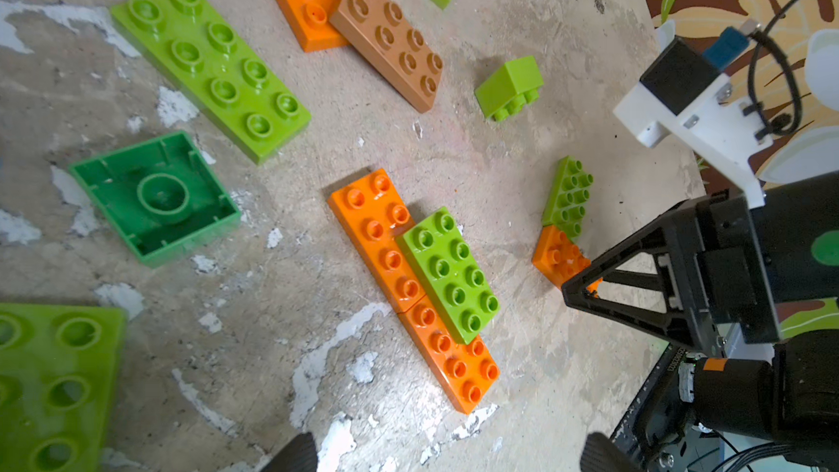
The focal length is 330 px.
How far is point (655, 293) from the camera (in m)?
0.34
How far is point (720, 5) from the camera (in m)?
0.43
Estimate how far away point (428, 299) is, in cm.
17.4
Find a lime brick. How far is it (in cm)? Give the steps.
Position in the image: (168, 21)
Endpoints: (182, 90), (240, 37)
Size in the image = sqrt((240 - 182)^2 + (90 - 37)^2) = 79 px
True size ≈ 3.0 cm
Depth = focal length * true size / size in the image = 330 * 3.0 / 79 = 12.5 cm
